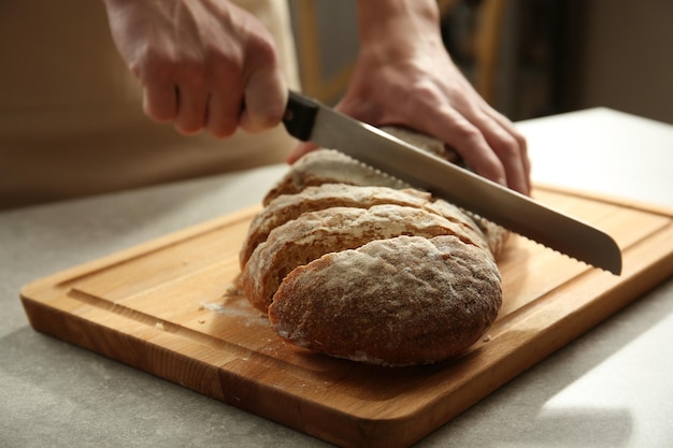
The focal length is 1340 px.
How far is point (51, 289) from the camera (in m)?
0.781
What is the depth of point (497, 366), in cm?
66.8
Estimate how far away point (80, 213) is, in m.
0.964
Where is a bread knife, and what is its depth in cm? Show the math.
Pixel: (450, 182)
Edge pixels: (286, 107), (618, 259)
Apparent size = √((618 − 286)² + (259 − 107)²) = 365 px
Real size ≈ 20.8 cm
Depth = focal length × real size ÷ apparent size = 1340 × 20.8 ÷ 365 = 76.4 cm
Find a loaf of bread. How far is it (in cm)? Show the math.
Pixel: (371, 264)
Edge pixels: (248, 230), (500, 303)
Apparent size = √((500 − 248)² + (303 − 230)²) = 262 px
Real size ≈ 13.1 cm
Depth = focal length × real size ÷ apparent size = 1340 × 13.1 ÷ 262 = 67.0 cm
